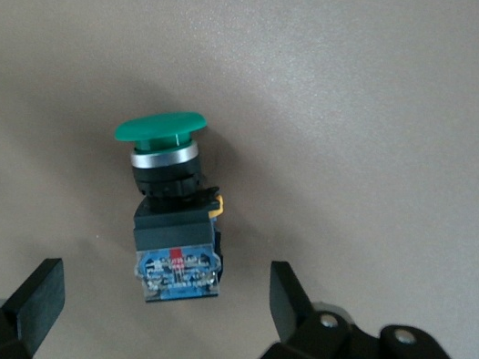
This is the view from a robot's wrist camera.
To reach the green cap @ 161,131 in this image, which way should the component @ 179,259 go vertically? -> up
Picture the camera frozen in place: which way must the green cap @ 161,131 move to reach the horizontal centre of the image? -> right
